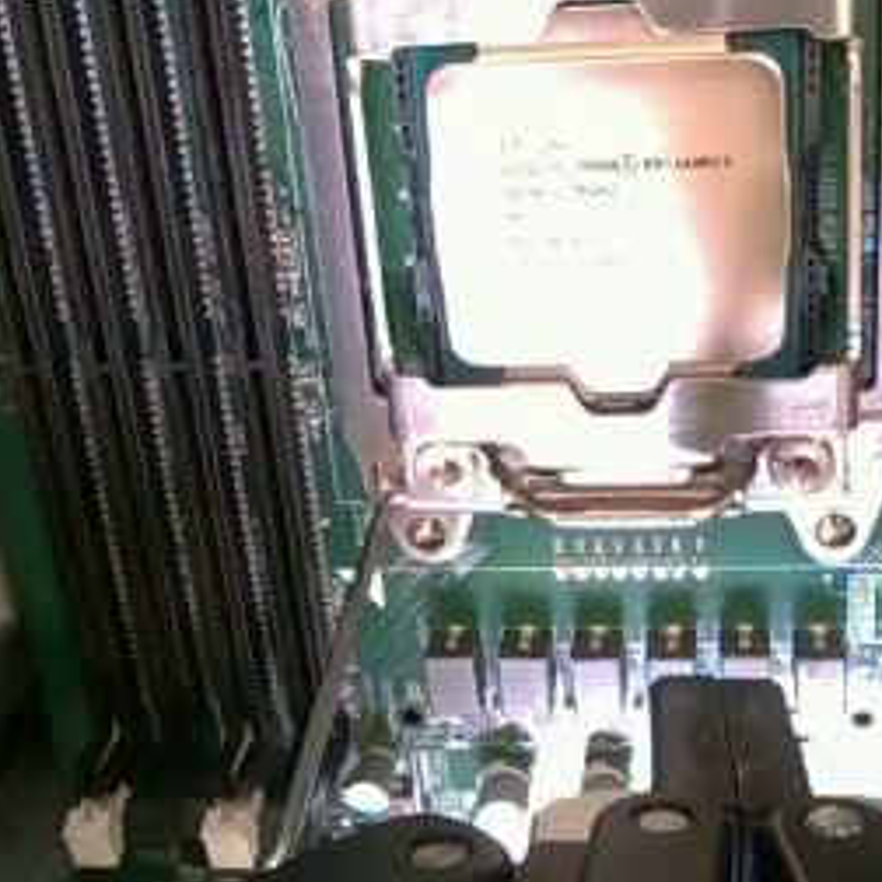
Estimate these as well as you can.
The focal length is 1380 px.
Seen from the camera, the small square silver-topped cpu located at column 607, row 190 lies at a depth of 6.5 inches.
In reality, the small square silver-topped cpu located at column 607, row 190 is 1.7 inches wide.
